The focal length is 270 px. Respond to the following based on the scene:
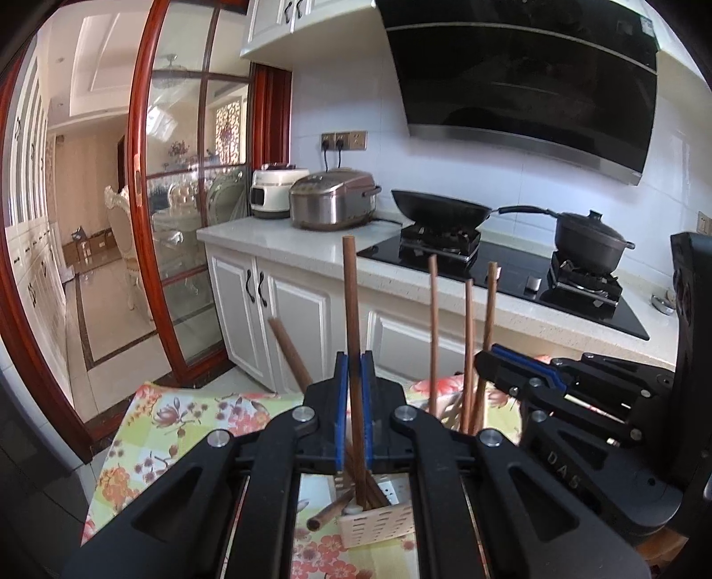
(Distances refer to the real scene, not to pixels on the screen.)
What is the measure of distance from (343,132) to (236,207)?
0.69m

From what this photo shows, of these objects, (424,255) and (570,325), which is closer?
(570,325)

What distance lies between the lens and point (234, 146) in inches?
47.09

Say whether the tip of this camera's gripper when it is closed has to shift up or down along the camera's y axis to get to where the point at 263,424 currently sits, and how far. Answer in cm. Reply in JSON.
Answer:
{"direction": "down", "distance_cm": 14.8}

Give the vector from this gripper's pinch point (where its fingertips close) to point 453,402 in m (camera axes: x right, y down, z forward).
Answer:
(0.086, 0.061, 0.084)

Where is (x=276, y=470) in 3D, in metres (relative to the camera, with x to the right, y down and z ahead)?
(-0.019, 0.042, 0.054)

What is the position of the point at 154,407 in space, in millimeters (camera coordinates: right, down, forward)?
(-320, 183, 323)

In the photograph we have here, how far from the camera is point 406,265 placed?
2.145ft

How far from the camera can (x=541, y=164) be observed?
749mm

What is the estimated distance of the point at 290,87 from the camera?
117.2 centimetres

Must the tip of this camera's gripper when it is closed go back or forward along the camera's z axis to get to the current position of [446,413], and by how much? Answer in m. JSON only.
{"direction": "forward", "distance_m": 0.085}

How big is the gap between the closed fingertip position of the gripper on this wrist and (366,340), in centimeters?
60.0

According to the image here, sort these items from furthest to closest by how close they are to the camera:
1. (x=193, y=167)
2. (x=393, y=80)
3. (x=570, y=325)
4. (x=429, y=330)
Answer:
(x=193, y=167), (x=393, y=80), (x=429, y=330), (x=570, y=325)

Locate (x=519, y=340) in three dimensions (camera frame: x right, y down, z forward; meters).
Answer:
(0.330, 0.095, 0.478)

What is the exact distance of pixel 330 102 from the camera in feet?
3.62

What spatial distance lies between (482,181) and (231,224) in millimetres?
1061

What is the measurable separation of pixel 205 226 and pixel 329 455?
1.42 meters

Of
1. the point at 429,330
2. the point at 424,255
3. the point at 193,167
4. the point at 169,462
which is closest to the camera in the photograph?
the point at 169,462

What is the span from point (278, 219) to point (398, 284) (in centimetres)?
77.9

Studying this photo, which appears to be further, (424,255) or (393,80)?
(393,80)

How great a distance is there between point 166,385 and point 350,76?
1856 mm

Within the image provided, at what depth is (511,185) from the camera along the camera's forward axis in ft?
2.77

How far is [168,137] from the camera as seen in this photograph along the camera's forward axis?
0.86 m

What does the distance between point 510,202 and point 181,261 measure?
4.769 ft

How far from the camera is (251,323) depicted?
103.5 cm

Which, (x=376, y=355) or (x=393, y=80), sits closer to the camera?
(x=376, y=355)

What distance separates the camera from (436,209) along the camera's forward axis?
0.67 metres
